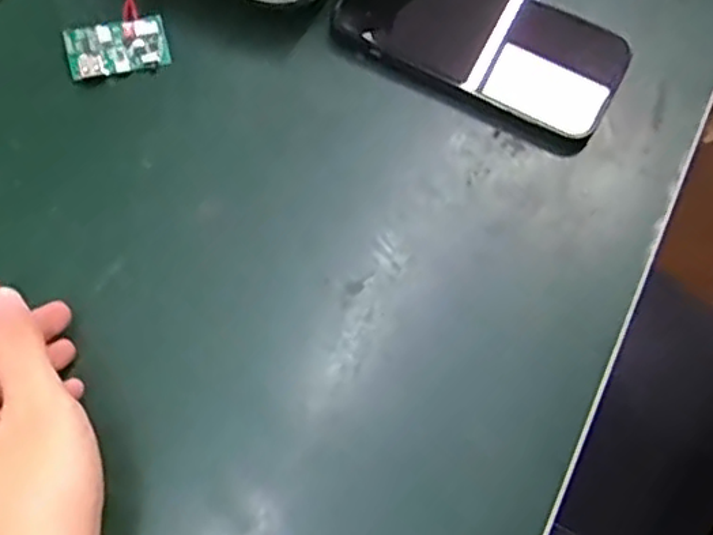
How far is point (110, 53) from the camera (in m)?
0.428
